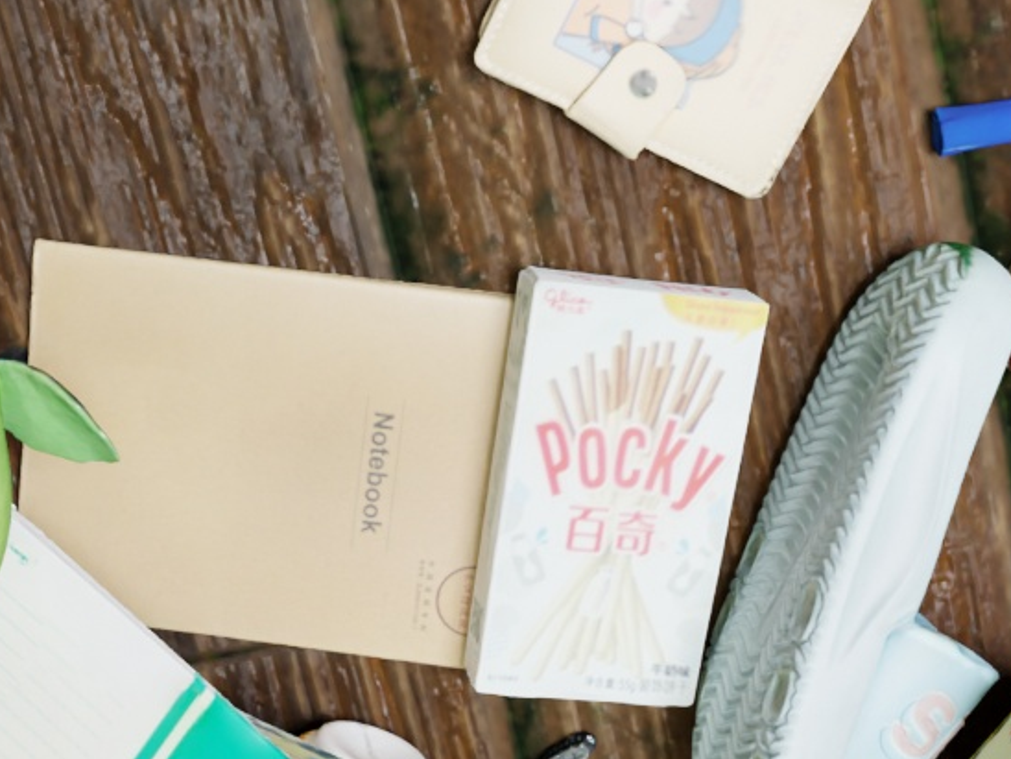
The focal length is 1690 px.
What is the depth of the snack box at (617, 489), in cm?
61.7
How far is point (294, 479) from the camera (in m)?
0.637
